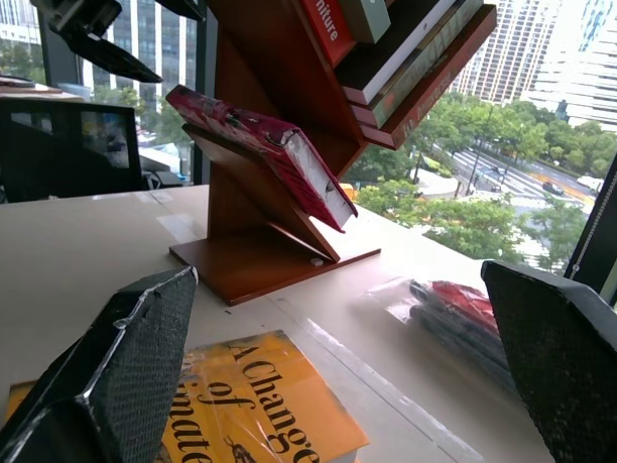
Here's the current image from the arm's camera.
Operator: Report the depth value at the book near 262,141. Tell me briefly.
Robot: 34.6 cm, roughly.
Operator: How far is the surface at 341,198 from where the picture was taken? Tell me briefly.
Robot: Estimated at 39.6 cm.
Operator: For this image, is the camera closer to the surface at 226,421 or not, when compared with the surface at 353,329? (yes/no)
Robot: yes
Operator: Where along the depth axis is the surface at 125,333, counting from the camera? Tell me briefly.
Robot: Maybe 6.4 cm.
Operator: Between the surface at 320,367 and the surface at 568,339, which is at greater depth? Answer in a sentence.
Robot: That's the surface at 320,367.
